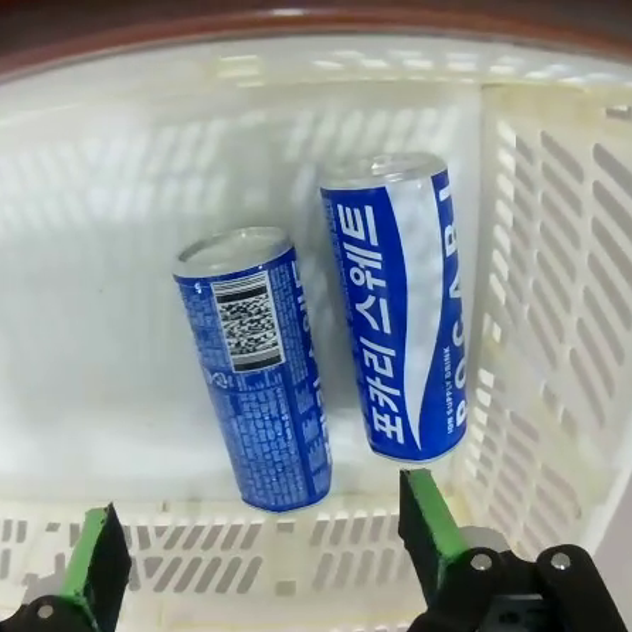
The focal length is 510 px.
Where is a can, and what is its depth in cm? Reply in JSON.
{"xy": [241, 291], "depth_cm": 19.1}
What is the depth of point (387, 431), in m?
0.23
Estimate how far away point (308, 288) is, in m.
0.24
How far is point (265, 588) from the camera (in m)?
0.25
